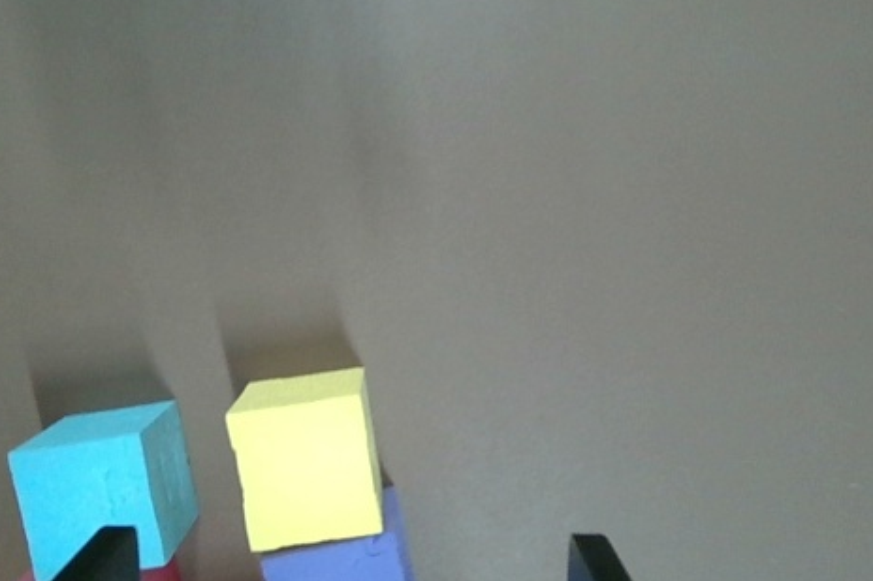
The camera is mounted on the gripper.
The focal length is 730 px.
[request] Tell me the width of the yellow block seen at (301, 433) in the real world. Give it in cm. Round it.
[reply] approximately 6 cm
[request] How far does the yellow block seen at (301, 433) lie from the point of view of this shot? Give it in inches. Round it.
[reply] approximately 12 in
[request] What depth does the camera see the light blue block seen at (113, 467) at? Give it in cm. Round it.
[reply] approximately 31 cm
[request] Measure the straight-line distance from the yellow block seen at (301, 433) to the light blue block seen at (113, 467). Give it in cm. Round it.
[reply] approximately 8 cm
